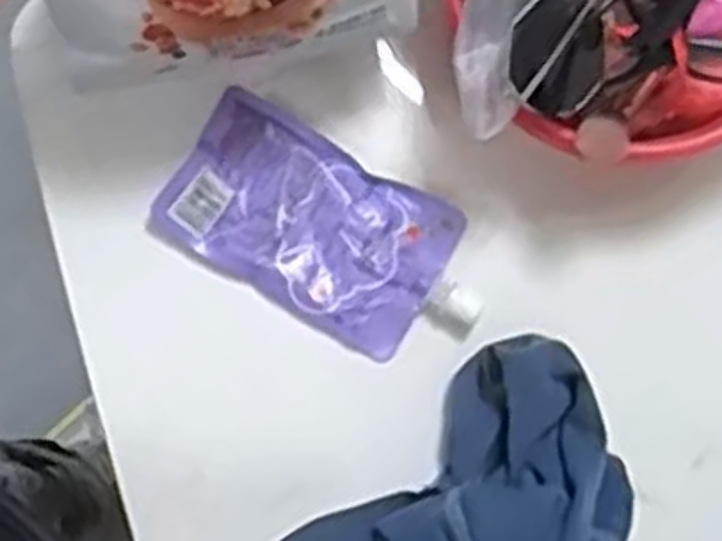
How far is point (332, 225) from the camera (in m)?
0.585
